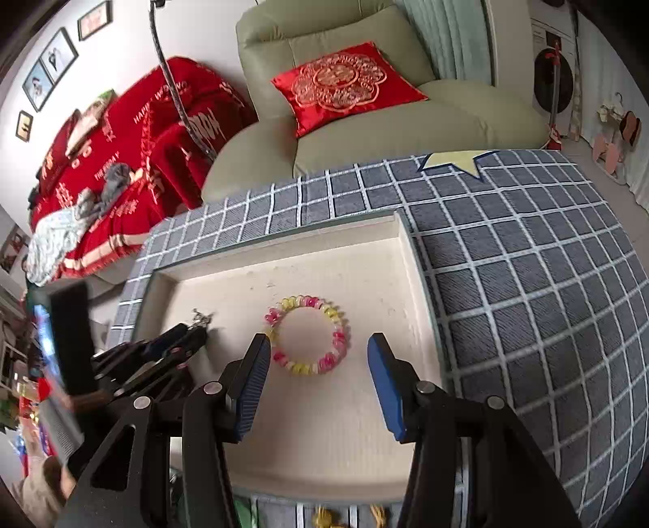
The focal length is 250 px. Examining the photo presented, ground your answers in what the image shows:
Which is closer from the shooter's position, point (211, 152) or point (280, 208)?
point (280, 208)

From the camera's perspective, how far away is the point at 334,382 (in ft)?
0.56

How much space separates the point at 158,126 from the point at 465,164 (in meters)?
0.97

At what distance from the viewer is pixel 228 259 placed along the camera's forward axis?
0.816 ft

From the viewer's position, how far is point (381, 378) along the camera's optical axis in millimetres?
91

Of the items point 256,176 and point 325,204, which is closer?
point 325,204

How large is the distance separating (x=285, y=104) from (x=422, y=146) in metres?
0.62

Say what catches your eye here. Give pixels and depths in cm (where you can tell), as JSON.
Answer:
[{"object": "grey checked tablecloth", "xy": [527, 284], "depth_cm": 15.8}, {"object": "pink-and-yellow bead bracelet", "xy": [302, 301]}]

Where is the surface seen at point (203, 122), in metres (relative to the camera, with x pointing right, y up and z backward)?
(-0.464, 0.627, -0.789)

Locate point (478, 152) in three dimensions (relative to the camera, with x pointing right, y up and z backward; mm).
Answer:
(217, 168, -256)

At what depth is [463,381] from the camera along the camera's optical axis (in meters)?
0.14

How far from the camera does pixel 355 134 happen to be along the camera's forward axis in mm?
535

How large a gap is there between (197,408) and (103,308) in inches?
77.27

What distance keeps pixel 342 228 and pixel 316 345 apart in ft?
0.33

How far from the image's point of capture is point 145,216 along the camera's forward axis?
793mm

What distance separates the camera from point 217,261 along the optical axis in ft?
0.83

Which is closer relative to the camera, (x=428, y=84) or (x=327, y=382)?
(x=327, y=382)

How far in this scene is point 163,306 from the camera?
0.27 m
